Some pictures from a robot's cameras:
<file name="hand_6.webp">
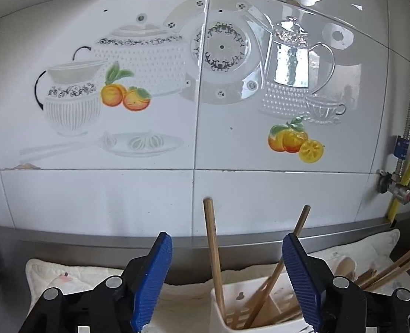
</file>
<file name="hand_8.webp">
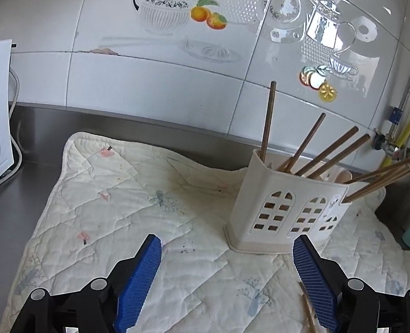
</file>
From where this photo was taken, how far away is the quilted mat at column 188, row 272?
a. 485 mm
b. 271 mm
b
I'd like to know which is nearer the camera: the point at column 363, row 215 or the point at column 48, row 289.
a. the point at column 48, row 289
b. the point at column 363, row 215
a
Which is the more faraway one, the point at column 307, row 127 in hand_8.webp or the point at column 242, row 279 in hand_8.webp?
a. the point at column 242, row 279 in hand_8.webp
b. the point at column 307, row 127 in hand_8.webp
b
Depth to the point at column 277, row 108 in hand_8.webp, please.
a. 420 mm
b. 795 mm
a
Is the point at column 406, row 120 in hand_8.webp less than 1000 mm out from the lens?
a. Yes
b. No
a
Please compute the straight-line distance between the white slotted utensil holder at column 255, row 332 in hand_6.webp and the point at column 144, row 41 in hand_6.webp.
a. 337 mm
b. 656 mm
a
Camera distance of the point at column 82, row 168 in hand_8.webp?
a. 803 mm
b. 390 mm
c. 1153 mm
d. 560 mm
b
